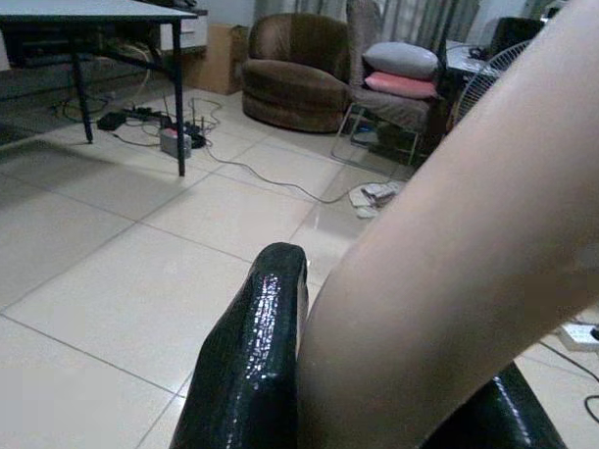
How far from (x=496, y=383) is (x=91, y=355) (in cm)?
101.2

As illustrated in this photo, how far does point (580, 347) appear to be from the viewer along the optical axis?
1.071 m

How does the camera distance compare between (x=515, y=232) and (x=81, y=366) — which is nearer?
(x=515, y=232)

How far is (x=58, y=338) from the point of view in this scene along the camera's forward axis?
3.008 ft

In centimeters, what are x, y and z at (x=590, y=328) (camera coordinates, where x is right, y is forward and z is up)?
(84.5, 111.6, -30.3)

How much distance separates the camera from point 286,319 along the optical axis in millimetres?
64

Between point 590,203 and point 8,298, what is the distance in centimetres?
122.8

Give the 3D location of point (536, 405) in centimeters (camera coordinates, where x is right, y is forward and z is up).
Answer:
(3.8, 6.1, -2.9)

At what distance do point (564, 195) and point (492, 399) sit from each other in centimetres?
3.5

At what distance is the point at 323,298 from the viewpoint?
6.3 centimetres

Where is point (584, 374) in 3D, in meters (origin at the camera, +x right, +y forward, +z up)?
(0.754, 1.016, -0.395)

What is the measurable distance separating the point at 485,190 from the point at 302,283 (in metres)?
0.043

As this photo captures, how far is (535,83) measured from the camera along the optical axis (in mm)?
50

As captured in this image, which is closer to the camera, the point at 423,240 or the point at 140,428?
the point at 423,240

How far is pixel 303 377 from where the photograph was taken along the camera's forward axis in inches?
2.40

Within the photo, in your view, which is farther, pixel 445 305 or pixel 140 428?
pixel 140 428

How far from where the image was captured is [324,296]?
63 mm

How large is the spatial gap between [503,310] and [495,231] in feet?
0.036

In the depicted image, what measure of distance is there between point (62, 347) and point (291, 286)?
3.372 feet

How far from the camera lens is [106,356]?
0.897m

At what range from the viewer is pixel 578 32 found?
0.163 ft
